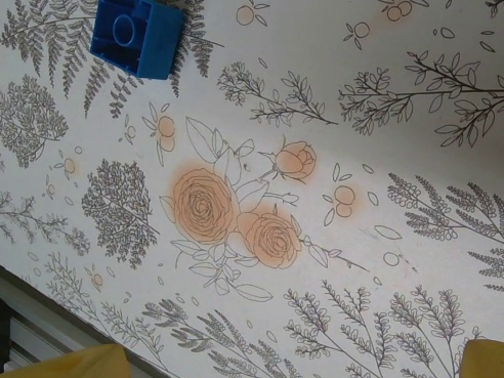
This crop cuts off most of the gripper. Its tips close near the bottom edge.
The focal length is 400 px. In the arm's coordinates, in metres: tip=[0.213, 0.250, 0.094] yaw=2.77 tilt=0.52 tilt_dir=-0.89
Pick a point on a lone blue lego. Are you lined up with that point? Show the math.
Lone blue lego: at (135, 31)
Spot straight below the gripper: (381, 260)
Offset right in the image ~ -0.101 m
Offset up in the image ~ 0.097 m
Image right, in the arm's axes = (cos(yaw), sin(yaw)) = (cos(2.77), sin(2.77)) = (-0.932, 0.363)
Image up, in the arm's axes = (-sin(yaw), cos(yaw)) = (-0.363, -0.932)
Move = offset right * image right + offset up * image up = -0.101 * (-0.932, 0.363) + 0.097 * (-0.363, -0.932) = (0.059, -0.127) m
Goal = tip + move = (0.213, 0.250) + (0.059, -0.127) = (0.272, 0.123) m
Distance to move = sqrt(0.059**2 + (-0.127)**2) = 0.140 m
Lined up (within 0.02 m)? 0.140 >= 0.02, so no
